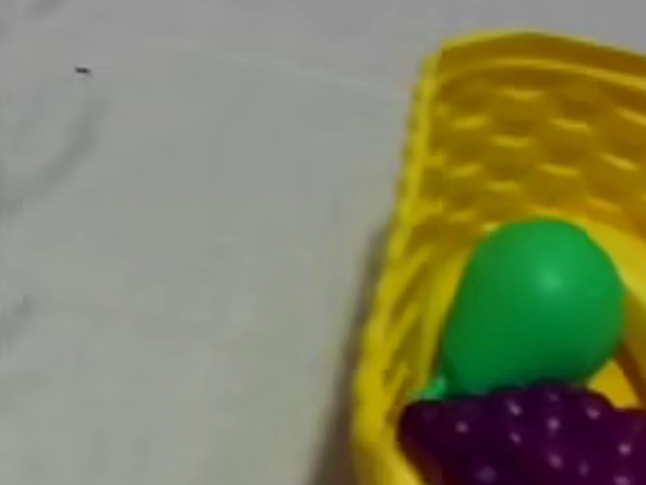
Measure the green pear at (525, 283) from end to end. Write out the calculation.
True span ≈ 5.7 cm
Endpoints: (525, 220), (525, 384)
Apparent span = 384 - 220 = 164 px
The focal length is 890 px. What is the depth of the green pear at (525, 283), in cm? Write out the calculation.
Distance = focal length * true span / apparent span = 890 * 5.7 / 164 = 30.9 cm
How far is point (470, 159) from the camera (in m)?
0.315
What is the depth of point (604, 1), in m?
0.493
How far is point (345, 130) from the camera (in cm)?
40.3
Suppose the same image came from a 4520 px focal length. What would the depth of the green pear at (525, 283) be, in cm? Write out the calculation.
Distance = focal length * true span / apparent span = 4520 * 5.7 / 164 = 157.1 cm
